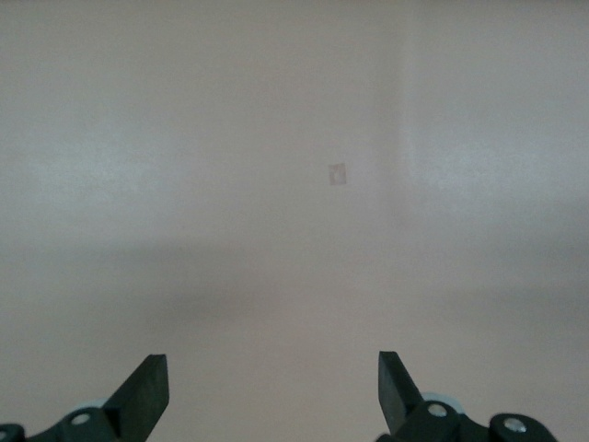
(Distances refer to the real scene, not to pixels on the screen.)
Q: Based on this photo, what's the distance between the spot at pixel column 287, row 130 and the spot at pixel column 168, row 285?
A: Approx. 28.6 cm
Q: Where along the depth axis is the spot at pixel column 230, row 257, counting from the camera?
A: Approx. 52.1 cm
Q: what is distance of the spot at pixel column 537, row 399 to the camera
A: Approx. 51.5 cm
